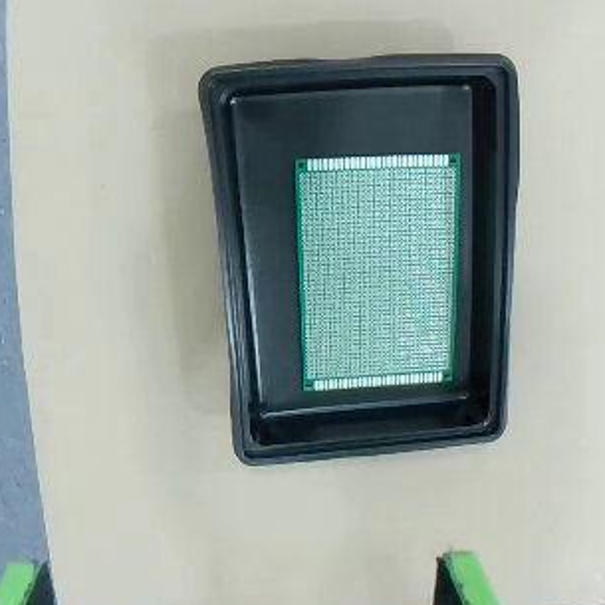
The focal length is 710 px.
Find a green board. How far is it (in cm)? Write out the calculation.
Pixel: (377, 215)
Edges: (300, 275), (457, 270)
Size in the image = sqrt((457 - 300)**2 + (275 - 270)**2) = 157 px
True size ~ 8.0 cm
Depth = focal length * true size / size in the image = 710 * 8.0 / 157 = 36.2 cm
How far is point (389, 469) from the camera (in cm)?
39.5
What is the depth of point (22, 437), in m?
1.419
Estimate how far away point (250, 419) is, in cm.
34.9
